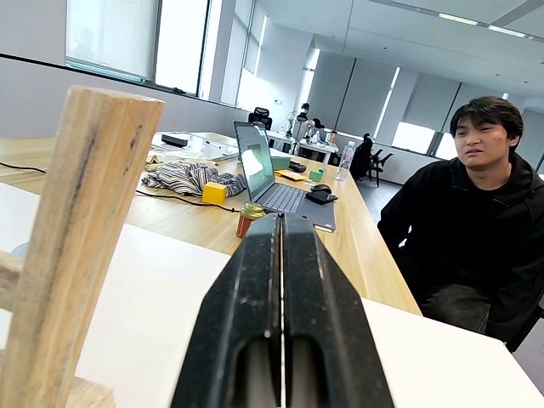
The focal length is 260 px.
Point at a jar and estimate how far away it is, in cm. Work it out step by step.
Location: (252, 212)
Edges: (237, 228), (259, 205)
Apparent span = sqrt((259 - 237)**2 + (228 - 205)**2) = 32 px
Actual span ~ 6.9 cm
Depth = focal length * actual span / apparent span = 260 * 6.9 / 32 = 56.1 cm
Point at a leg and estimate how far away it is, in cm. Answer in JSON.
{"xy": [456, 305], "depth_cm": 88.8}
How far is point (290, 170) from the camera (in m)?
1.49
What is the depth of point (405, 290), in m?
0.54
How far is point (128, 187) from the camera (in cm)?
11.6
